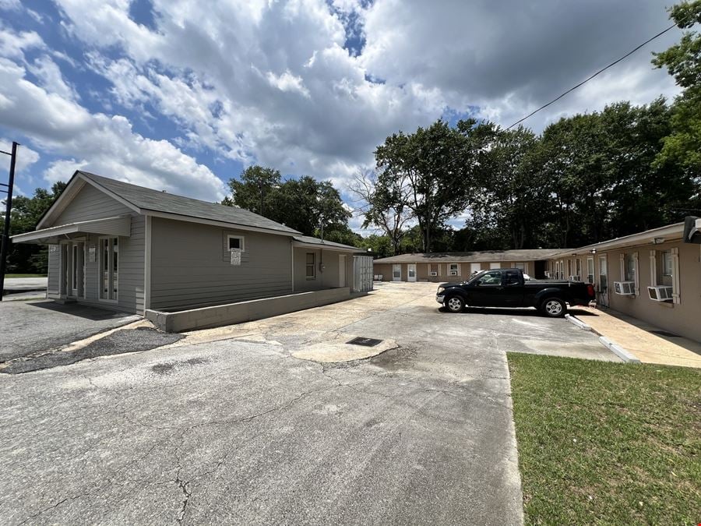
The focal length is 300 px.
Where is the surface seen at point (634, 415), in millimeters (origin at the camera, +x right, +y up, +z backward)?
(3145, -1691, -3275)

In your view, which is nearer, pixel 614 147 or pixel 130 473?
pixel 130 473

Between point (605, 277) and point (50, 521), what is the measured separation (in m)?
16.3

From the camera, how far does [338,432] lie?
3.05 meters

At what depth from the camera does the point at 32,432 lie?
297 centimetres

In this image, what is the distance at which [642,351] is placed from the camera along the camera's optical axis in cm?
615

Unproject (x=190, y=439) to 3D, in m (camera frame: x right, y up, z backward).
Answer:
(-1.55, -1.72, -2.87)

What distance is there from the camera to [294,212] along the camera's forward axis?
39344mm

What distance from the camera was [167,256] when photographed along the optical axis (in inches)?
343

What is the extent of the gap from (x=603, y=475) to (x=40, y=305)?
50.0ft

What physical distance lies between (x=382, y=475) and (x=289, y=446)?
92 centimetres

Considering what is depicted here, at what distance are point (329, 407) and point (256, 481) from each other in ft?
4.45

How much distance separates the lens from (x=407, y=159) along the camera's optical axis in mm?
39562

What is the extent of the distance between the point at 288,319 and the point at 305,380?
5.69 meters

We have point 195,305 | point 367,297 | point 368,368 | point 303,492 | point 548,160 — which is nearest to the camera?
point 303,492

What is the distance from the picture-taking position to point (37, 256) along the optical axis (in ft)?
114

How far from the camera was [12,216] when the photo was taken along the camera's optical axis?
40.4 m

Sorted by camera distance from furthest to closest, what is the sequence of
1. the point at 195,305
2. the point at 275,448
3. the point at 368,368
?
the point at 195,305
the point at 368,368
the point at 275,448

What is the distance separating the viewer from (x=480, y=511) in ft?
6.64

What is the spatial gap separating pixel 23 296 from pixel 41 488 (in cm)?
1749

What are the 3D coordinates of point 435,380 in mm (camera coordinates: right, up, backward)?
(1296, -1804, -4535)

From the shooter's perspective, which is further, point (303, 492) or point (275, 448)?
point (275, 448)

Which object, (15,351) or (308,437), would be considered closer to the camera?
(308,437)
